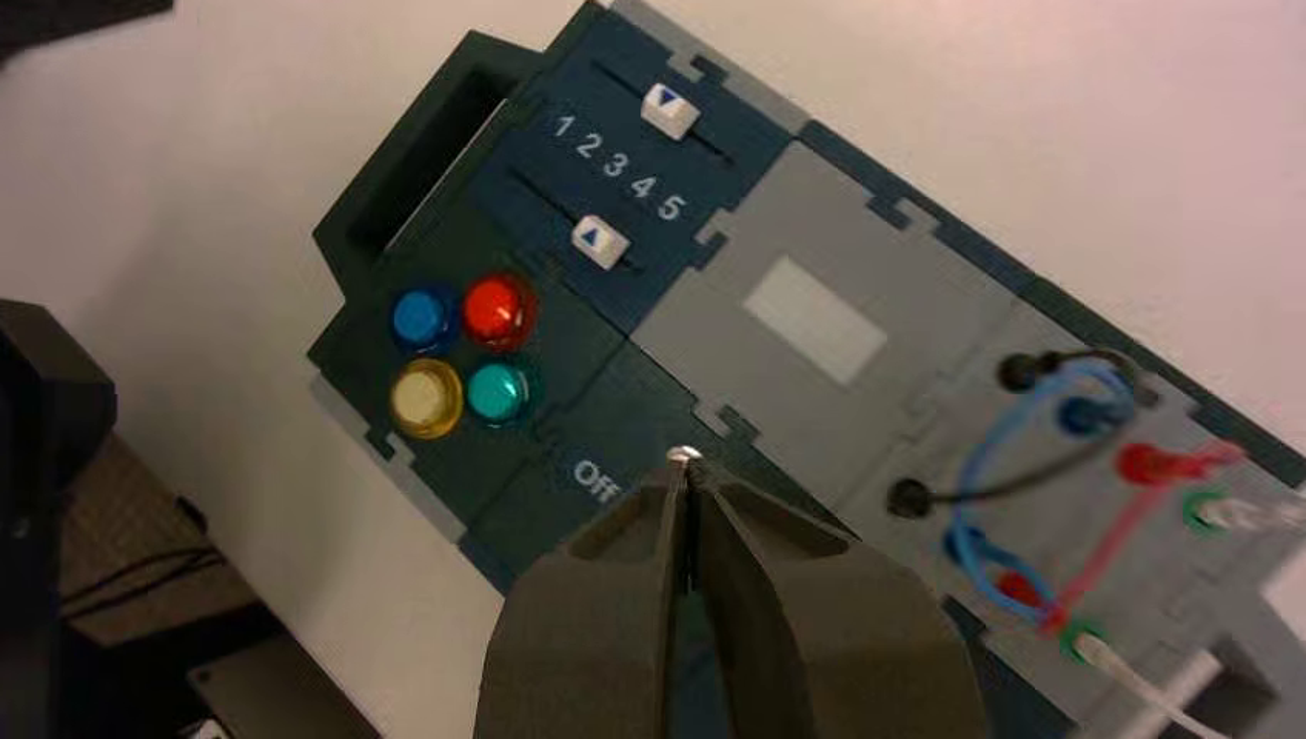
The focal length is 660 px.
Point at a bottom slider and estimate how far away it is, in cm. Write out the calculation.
Pixel: (601, 240)
Edges: (577, 225), (620, 258)
Size in the image = √((620 − 577)² + (258 − 225)²) = 54 px
Real size ≈ 2.0 cm
Distance from the camera = focal length × real size / size in the image = 660 × 2.0 / 54 = 24.4 cm
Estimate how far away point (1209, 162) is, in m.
0.29
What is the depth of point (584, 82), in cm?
26.6
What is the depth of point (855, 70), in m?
0.33
